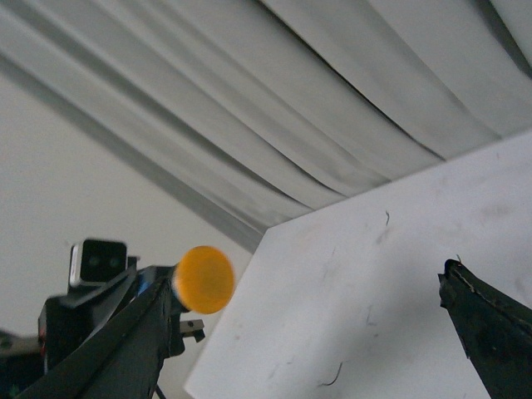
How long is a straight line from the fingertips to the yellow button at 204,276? Roughly 0.093 m
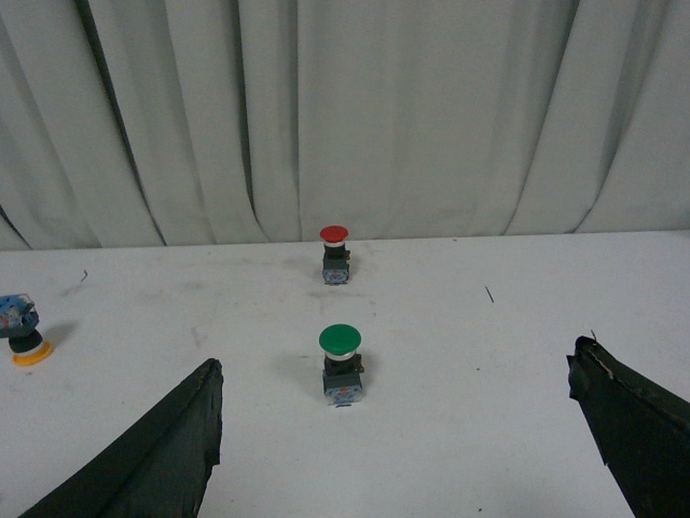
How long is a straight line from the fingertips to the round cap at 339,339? Roughly 0.293 m
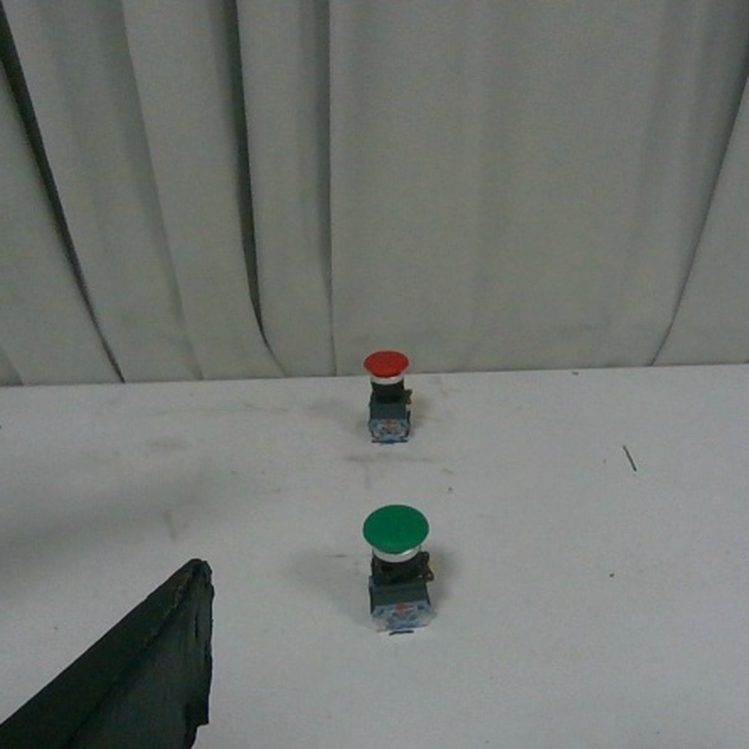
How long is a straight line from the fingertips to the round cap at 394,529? Roughly 0.292 m
